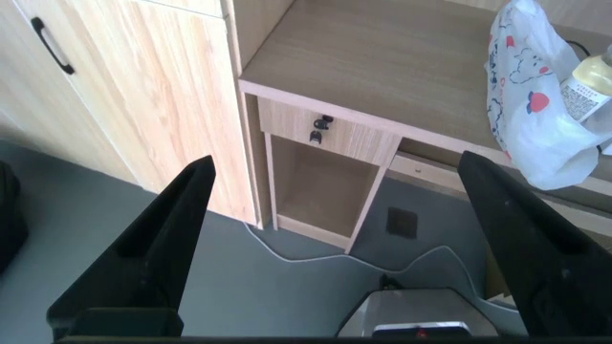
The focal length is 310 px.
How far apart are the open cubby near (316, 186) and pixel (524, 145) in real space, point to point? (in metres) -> 0.85 meters
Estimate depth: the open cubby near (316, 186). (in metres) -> 1.25 meters
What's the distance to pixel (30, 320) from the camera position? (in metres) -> 1.11 meters
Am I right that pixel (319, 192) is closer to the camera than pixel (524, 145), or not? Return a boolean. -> false
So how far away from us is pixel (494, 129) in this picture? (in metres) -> 0.54 meters
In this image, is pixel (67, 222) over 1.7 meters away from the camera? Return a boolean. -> false
